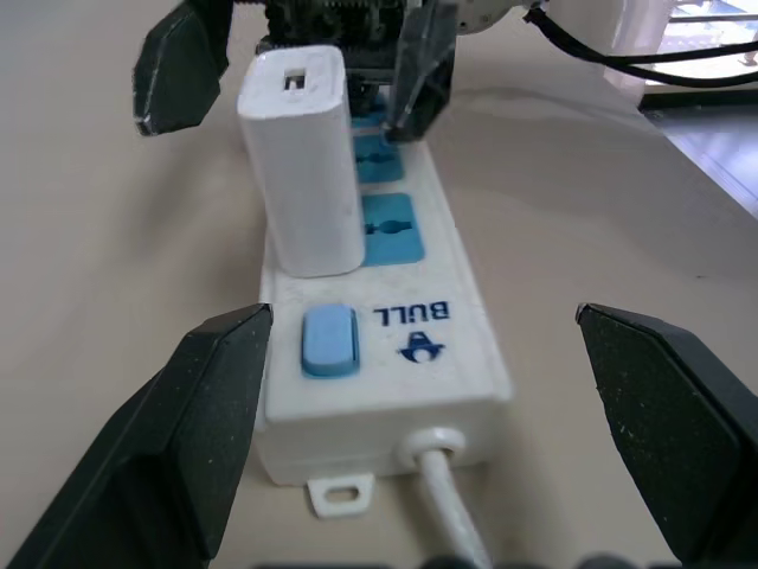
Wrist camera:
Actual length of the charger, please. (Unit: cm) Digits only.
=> 5.8
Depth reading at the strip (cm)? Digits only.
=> 11.0
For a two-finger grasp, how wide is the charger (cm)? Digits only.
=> 2.3
